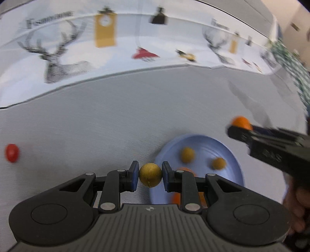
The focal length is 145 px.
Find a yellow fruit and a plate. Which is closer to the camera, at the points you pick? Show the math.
Yellow fruit: at (150, 175), depth ≈ 13.0 cm
Plate: at (230, 155), depth ≈ 26.8 cm
Comparison: 13.0 < 26.8
Answer: yellow fruit
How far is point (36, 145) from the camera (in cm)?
19.6
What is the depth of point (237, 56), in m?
0.605
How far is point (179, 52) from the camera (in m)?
0.435
